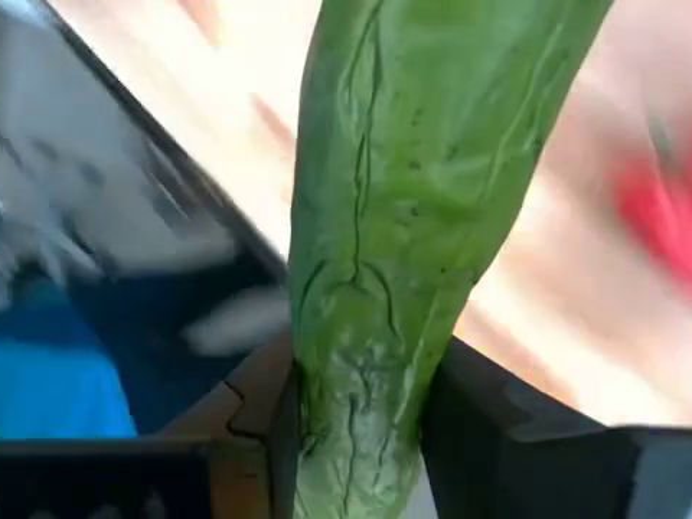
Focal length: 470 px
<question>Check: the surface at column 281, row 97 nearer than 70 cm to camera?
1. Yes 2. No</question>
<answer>1</answer>
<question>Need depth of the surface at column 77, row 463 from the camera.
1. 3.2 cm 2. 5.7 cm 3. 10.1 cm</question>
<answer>1</answer>
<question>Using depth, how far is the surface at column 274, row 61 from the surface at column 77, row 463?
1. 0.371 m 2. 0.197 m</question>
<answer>1</answer>
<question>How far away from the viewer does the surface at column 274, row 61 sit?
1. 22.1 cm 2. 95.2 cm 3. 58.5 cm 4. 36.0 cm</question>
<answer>4</answer>
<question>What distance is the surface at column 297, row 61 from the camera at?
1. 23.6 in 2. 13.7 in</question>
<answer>2</answer>
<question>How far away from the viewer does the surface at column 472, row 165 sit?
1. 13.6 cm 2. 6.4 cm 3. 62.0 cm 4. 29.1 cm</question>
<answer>2</answer>
